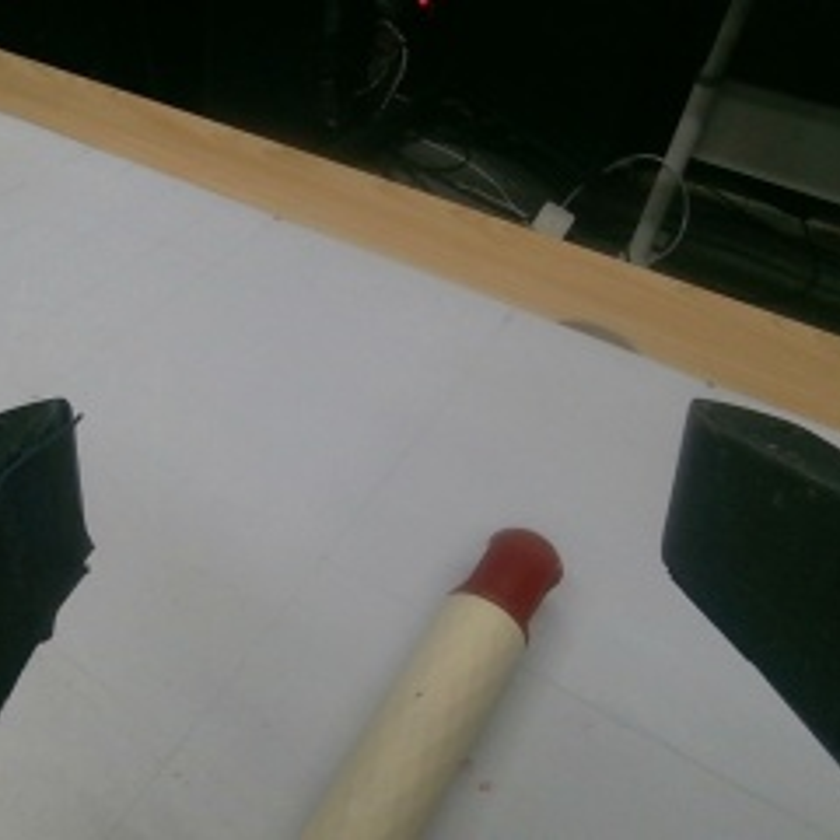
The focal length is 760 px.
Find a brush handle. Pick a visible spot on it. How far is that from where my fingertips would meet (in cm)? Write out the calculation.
Where the fingertips would meet: pixel (373, 478), depth ≈ 11.2 cm
Brush handle: pixel (404, 761), depth ≈ 16.5 cm
Ahead = object depth − fingertip depth = 16.5 − 11.2 = 5.3 cm
Right of the fingertips ≈ 1.1 cm
Down from the fingertips ≈ 6.6 cm
Total distance = √(ahead² + right² + down²) = √(5.3² + 1.1² + 6.6²) = 8.5 cm
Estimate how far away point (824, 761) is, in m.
0.19
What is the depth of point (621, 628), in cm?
21.2
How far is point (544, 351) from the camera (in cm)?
29.8
